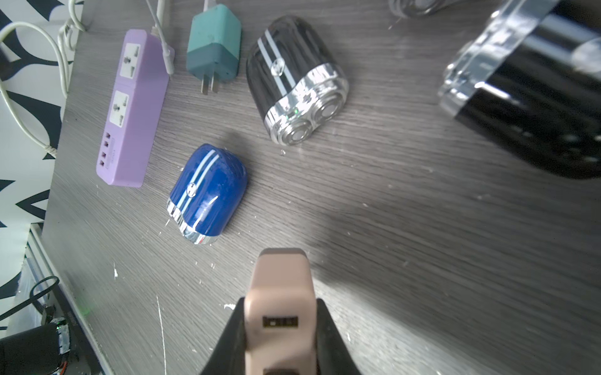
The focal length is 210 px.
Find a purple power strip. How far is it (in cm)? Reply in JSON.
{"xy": [142, 77], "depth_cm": 21.9}
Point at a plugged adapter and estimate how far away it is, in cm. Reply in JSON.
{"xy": [216, 32], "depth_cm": 16.5}
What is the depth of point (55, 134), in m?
0.460
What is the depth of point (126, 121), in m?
0.222
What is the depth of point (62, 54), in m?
0.401
